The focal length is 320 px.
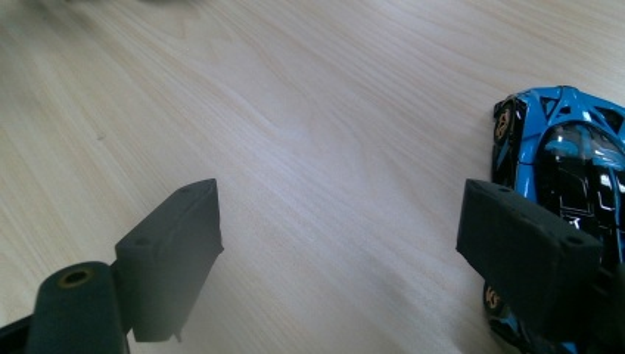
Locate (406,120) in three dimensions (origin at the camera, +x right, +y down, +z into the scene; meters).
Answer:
(0.057, -0.034, 0.191)

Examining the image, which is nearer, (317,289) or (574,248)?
(574,248)

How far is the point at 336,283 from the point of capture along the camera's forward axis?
0.151 m

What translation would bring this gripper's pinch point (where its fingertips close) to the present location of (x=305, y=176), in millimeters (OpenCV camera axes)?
(-12, -9, 66)

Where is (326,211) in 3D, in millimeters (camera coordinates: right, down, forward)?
(8, 18, 168)

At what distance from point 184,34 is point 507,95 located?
22.7 cm

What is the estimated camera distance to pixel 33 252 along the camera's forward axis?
0.548ft

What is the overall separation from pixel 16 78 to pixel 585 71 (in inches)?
15.14

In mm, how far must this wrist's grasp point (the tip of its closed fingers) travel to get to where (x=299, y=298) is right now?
62

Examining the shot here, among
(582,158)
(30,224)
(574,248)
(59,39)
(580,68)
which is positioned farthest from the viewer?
(59,39)

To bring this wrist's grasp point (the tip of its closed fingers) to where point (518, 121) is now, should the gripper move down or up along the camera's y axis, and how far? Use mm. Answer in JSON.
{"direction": "up", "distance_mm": 36}

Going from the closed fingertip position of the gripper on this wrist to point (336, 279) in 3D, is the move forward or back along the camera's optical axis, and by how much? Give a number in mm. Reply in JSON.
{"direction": "forward", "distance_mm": 40}

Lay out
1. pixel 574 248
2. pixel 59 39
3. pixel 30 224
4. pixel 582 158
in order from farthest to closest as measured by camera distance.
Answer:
pixel 59 39, pixel 30 224, pixel 582 158, pixel 574 248

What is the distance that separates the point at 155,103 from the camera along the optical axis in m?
0.208

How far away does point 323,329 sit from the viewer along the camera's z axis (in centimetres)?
14.3

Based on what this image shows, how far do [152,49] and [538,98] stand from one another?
9.85 inches

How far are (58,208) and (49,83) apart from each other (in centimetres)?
10.4

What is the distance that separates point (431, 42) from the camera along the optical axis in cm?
22.0

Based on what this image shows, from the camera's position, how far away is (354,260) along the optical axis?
0.156 meters

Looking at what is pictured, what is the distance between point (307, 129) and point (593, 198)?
13.8cm

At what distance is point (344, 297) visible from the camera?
148mm

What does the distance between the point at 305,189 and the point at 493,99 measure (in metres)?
0.128

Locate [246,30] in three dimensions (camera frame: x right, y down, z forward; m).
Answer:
(-0.048, -0.109, 0.236)

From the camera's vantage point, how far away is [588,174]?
0.133m

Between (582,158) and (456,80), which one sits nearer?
(582,158)

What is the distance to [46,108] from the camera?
21.3 cm

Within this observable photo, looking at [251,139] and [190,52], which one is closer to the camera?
[251,139]
